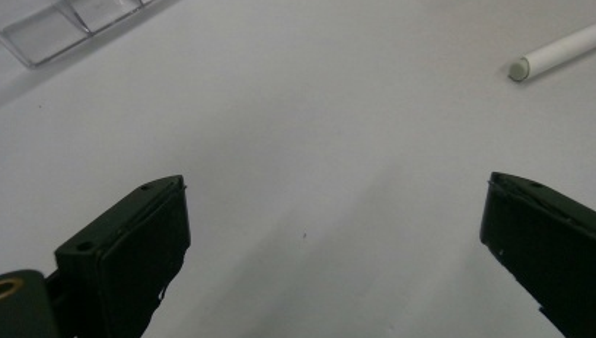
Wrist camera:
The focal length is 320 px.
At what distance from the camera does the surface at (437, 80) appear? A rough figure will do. 18 centimeters
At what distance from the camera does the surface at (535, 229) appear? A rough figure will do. 7 centimeters
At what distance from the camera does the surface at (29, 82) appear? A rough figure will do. 20 centimeters
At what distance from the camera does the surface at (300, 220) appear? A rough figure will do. 14 centimeters
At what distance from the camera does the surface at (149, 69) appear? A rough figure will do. 20 centimeters
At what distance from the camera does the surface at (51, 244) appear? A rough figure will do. 15 centimeters
